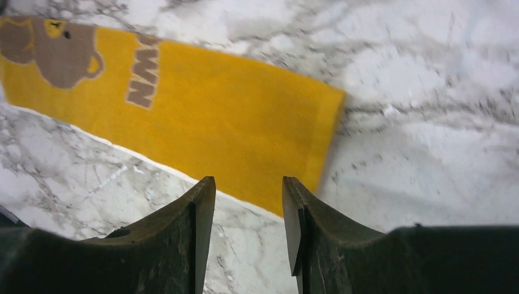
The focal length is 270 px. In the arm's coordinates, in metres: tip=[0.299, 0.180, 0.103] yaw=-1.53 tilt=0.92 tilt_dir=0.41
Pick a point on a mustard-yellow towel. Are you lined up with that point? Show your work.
Mustard-yellow towel: at (224, 116)
Where the gripper would land if lowered vertically: (294, 167)
Gap right in the image ≈ -0.068 m
Gap up in the image ≈ 0.044 m
Image right, in the arm's axes = (cos(yaw), sin(yaw)) = (cos(-1.53), sin(-1.53)) = (0.041, -0.999)
Image up, in the arm's axes = (-sin(yaw), cos(yaw)) = (0.999, 0.041)
Move = gap right * image right + gap up * image up = -0.068 * (0.041, -0.999) + 0.044 * (0.999, 0.041) = (0.041, 0.070) m
Target = tip + move = (0.299, 0.180) + (0.041, 0.070) = (0.340, 0.250) m
Length of the move = sqrt(0.041^2 + 0.070^2) = 0.081 m
Lined up (within 0.02 m)? 0.081 >= 0.02, so no
